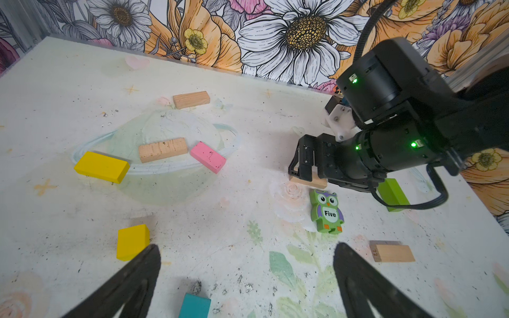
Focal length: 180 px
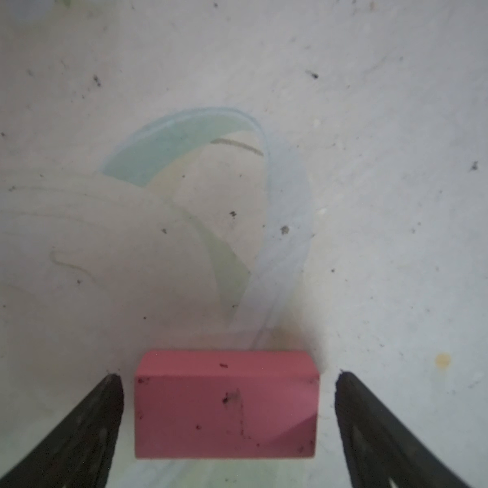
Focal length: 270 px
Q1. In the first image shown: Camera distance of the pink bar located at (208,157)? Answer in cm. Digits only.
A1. 32.1

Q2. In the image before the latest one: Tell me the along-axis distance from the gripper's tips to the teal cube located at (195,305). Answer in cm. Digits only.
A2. 4.5

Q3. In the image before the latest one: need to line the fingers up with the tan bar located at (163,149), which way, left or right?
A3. left

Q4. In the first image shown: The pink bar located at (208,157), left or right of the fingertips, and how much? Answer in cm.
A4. left 6.8

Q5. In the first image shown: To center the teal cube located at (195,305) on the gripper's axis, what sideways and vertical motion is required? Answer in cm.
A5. left 5.7; down 14.1

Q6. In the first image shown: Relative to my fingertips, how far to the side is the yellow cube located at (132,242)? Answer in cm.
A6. left 13.6

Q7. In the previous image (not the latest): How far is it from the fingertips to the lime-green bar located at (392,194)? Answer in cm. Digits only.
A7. 41.3

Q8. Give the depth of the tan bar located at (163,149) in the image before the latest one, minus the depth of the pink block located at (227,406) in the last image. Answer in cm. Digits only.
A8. 21.7

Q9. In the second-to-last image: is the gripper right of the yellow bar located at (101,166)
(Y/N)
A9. Y

